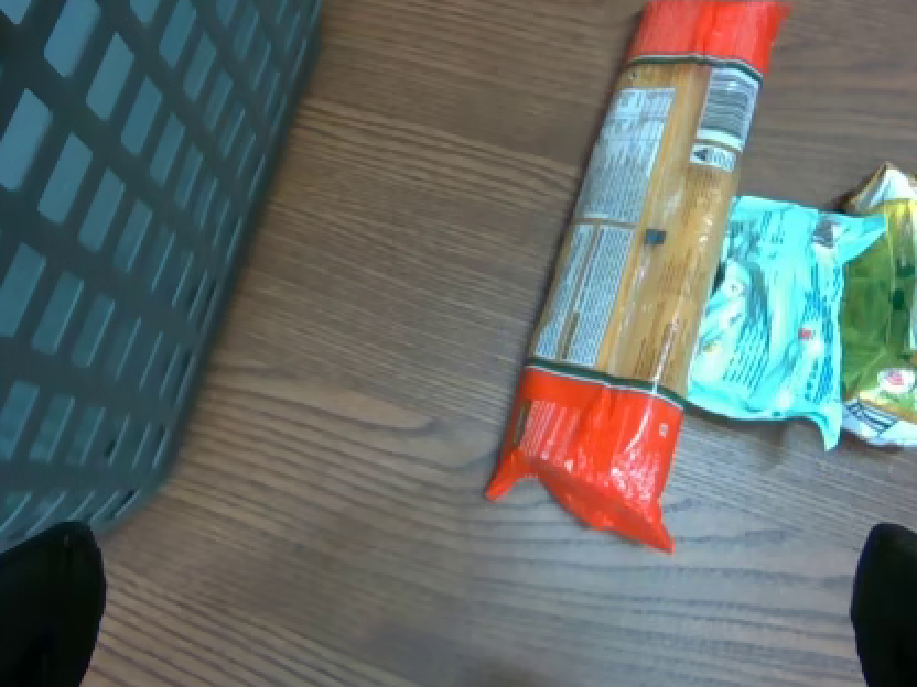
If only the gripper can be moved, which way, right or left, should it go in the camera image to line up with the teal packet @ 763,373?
right
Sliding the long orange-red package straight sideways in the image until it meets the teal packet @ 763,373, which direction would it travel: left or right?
right
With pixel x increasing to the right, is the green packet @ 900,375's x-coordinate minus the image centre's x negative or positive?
positive
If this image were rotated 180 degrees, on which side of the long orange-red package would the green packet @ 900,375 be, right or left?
left
